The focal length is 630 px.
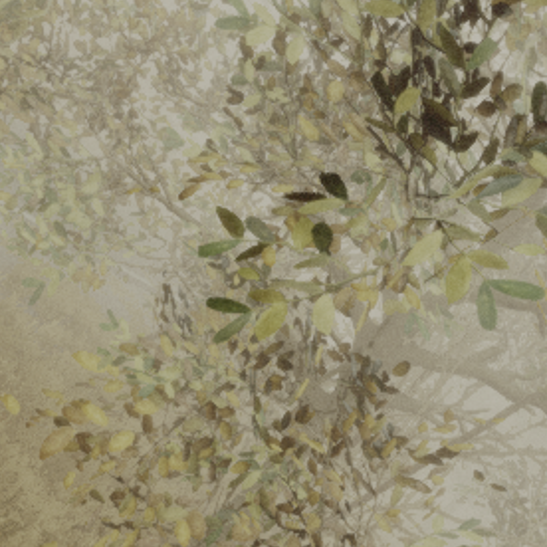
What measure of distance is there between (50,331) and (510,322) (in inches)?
287

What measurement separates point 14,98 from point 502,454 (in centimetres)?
697

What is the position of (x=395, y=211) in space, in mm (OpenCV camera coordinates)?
(681, -353, 3383)

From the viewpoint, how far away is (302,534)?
428cm

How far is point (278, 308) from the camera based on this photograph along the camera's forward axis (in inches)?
102

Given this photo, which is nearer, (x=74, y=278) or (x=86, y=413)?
(x=86, y=413)

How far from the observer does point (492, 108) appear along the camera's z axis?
89.3 inches

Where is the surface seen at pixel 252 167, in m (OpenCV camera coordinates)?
(-0.08, -0.49, 2.87)

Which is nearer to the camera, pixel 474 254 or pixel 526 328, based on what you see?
pixel 474 254

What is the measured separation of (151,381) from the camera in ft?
14.0

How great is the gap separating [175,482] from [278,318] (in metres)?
8.56

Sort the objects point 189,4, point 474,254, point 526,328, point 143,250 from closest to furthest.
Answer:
point 474,254, point 189,4, point 143,250, point 526,328

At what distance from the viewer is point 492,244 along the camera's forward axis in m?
7.90

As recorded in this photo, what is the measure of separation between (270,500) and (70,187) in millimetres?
3273

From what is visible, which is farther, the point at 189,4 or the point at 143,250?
the point at 143,250

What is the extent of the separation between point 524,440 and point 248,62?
23761 mm

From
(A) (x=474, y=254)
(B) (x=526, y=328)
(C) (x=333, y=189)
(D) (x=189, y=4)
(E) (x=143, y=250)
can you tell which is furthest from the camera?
(B) (x=526, y=328)

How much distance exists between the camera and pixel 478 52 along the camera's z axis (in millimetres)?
2197

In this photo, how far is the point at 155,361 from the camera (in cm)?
475

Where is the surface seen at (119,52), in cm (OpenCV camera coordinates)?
(-173, -261, 746)

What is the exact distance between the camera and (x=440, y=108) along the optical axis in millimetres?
2420

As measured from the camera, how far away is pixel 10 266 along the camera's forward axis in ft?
37.1

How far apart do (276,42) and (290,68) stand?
0.65 feet
